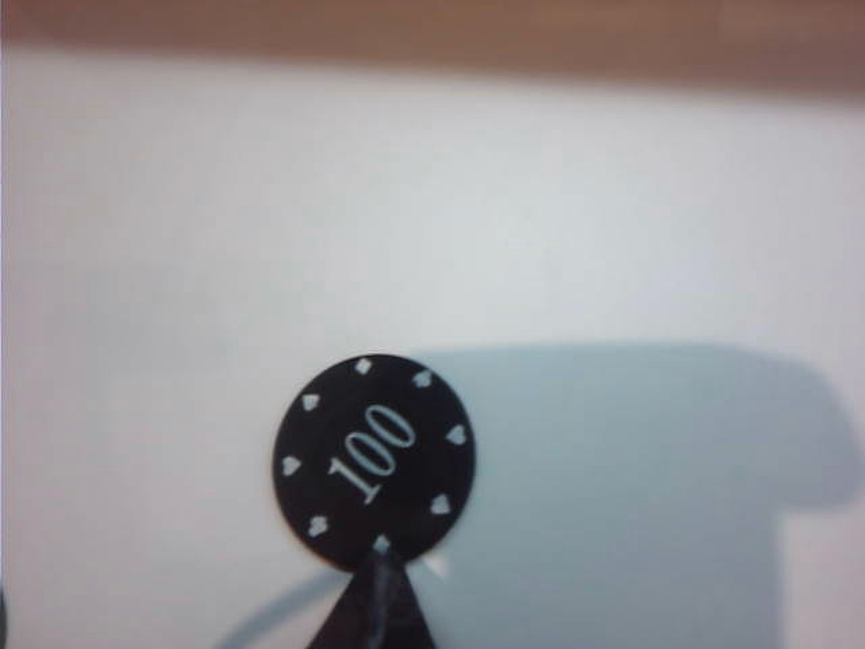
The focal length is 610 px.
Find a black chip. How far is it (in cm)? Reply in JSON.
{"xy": [373, 453], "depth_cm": 11.1}
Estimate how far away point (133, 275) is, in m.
0.141
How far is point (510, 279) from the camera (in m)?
0.119
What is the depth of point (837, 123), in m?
0.113
